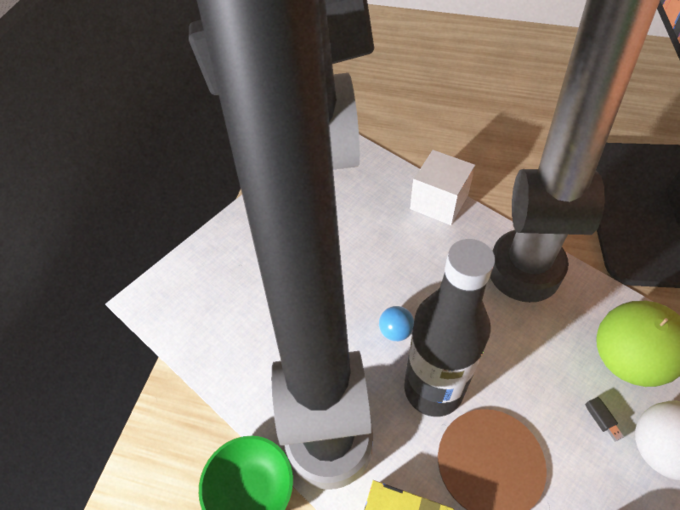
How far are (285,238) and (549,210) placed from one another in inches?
12.11

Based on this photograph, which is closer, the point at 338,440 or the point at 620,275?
the point at 338,440

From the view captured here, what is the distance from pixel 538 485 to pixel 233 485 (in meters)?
0.275

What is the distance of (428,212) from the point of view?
2.161 ft

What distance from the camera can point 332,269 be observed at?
296 millimetres

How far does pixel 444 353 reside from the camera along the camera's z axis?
410 mm

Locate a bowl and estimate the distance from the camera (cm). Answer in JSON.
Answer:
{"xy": [246, 476], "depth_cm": 49.5}

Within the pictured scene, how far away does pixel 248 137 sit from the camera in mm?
230

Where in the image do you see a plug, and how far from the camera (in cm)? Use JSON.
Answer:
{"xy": [603, 417], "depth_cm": 50.6}

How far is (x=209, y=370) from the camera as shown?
561 mm

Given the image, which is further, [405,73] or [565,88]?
[405,73]

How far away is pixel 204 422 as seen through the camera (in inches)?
20.94

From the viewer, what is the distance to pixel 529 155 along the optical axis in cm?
72.2

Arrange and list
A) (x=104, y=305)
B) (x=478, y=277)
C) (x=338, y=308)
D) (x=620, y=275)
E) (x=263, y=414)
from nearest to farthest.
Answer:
(x=338, y=308) → (x=478, y=277) → (x=263, y=414) → (x=620, y=275) → (x=104, y=305)

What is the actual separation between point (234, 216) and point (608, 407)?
0.467 m

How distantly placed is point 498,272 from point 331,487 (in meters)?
0.279

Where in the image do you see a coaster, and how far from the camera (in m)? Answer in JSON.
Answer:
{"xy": [491, 462], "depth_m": 0.494}

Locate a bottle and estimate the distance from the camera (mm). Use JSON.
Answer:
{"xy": [450, 331], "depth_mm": 396}

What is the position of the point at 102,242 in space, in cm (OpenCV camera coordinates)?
(-30.3, -1.6, 68.6)

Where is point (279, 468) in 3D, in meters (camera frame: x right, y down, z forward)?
(-0.055, 0.195, 0.491)

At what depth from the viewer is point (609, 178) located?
677mm
